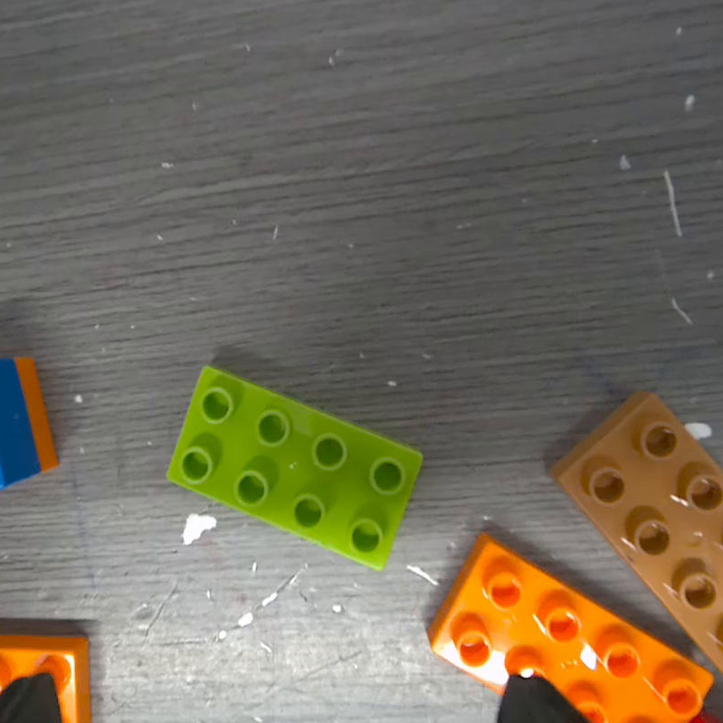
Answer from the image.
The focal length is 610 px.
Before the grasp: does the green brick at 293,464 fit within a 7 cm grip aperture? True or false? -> True
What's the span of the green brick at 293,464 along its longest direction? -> About 6.2 cm
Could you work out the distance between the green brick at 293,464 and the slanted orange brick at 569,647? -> About 8.2 cm
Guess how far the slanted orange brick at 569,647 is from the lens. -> About 15.4 cm
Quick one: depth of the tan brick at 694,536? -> About 15.0 cm
